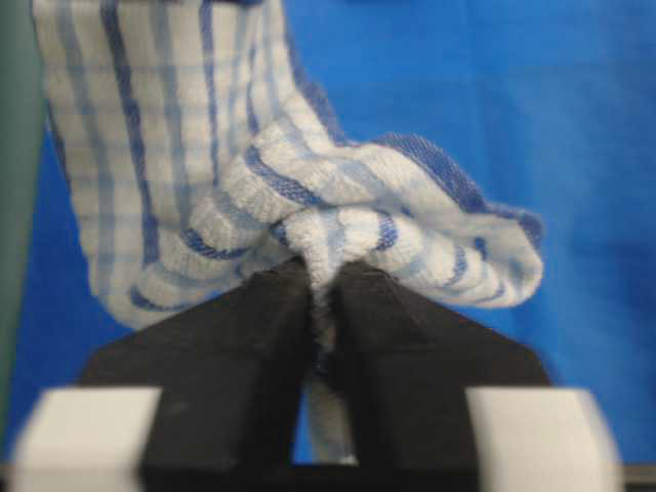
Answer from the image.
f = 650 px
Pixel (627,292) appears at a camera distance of 55.6 cm.
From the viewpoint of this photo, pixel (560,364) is 9.0 cm away.
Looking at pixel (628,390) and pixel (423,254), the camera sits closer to pixel (628,390).
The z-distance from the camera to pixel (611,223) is 56.4 cm.
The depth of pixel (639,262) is 56.0 cm.
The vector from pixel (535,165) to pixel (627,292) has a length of 13.5 cm.
